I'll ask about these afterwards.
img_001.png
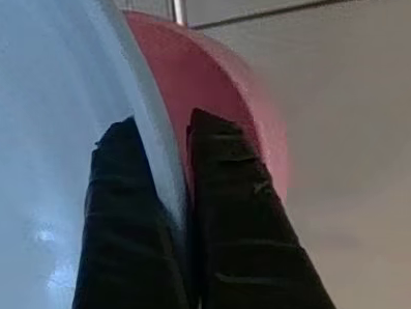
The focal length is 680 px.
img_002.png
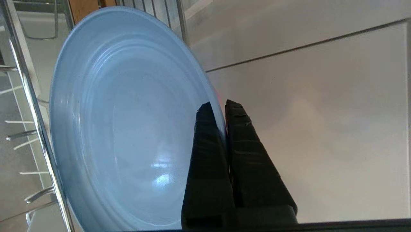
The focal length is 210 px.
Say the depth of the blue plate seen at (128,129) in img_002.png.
Roughly 0.190 m from the viewpoint.
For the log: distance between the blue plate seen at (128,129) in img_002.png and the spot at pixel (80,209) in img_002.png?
It comes to 0.098 m.
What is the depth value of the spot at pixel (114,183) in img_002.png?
I'd estimate 0.201 m.
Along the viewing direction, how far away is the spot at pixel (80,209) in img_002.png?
0.203 m from the camera.
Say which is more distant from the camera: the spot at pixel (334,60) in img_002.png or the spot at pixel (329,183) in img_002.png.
The spot at pixel (329,183) in img_002.png is the more distant one.
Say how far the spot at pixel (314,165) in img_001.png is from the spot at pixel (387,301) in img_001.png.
I'd say 0.083 m.
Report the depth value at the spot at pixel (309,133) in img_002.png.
Roughly 0.289 m.
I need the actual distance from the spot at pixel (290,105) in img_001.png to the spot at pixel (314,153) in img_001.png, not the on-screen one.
That's roughly 0.031 m.
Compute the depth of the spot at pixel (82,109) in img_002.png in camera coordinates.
It's 0.205 m away.
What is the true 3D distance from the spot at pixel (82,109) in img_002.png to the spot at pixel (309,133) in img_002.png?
It comes to 0.283 m.
